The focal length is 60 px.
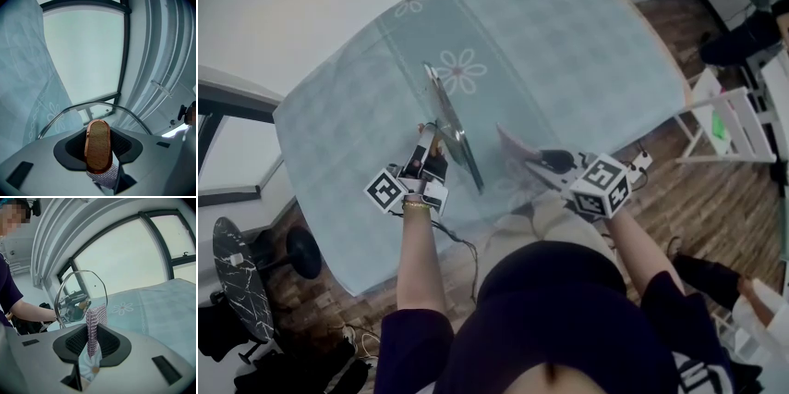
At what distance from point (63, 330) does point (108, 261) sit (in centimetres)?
114.4

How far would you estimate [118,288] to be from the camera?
1.076m

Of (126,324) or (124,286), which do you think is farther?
(124,286)

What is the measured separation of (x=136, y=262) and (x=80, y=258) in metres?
1.177

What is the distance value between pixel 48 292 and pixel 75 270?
1737mm

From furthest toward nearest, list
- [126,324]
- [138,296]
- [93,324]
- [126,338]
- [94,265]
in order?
1. [94,265]
2. [138,296]
3. [126,324]
4. [93,324]
5. [126,338]

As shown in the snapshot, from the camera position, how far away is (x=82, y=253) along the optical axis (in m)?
1.110

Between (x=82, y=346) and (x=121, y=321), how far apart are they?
25.8cm

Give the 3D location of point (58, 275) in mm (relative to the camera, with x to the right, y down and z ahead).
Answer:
(-1424, -736, 1742)

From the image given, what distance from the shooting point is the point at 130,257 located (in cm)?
76.5

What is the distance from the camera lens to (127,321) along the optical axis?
0.269 m

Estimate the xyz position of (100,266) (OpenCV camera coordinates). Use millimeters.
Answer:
(57, -576, 1066)

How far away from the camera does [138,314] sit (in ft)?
0.887

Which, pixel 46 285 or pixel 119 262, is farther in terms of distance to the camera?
pixel 46 285

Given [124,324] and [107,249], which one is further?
[107,249]

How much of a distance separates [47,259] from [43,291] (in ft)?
4.897

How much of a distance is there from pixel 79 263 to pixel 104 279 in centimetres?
76.7

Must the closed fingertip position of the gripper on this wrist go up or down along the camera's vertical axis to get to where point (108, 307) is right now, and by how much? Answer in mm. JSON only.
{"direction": "down", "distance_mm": 47}

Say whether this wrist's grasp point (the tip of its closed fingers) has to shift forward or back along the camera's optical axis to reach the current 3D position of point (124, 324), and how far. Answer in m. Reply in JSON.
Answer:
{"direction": "forward", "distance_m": 0.152}

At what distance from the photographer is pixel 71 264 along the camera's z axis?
1258mm

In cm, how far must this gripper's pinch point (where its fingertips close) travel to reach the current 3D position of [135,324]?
24.1

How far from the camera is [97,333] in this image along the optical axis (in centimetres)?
9.6

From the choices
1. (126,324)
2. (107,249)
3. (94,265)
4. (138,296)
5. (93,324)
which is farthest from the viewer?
(94,265)

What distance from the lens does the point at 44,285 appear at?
1809 millimetres

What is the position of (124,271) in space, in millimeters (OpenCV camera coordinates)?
(457, -415, 902)

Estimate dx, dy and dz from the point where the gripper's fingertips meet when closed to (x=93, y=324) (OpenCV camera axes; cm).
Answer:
(1.2, -0.2, -1.3)

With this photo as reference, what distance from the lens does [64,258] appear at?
106.7 centimetres
